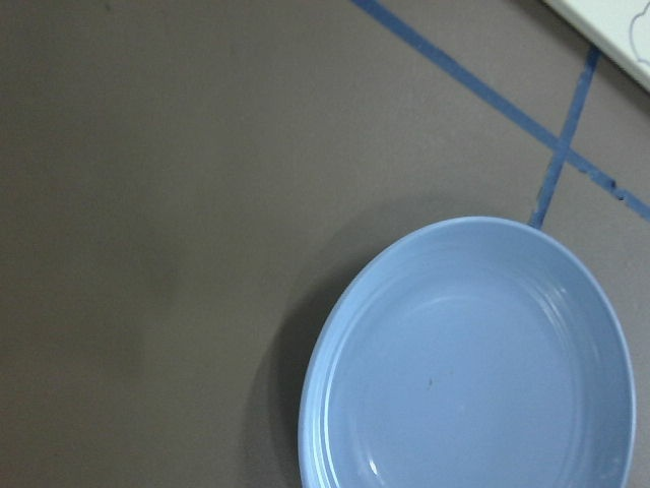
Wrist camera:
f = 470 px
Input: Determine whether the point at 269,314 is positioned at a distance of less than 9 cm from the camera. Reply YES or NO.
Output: NO
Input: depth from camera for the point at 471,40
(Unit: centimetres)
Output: 25.7
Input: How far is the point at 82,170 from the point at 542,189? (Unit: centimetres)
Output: 23.4
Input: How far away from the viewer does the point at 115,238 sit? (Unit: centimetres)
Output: 18.9
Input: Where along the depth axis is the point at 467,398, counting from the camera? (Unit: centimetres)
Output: 24.1
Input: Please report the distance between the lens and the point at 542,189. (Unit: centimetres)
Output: 26.8
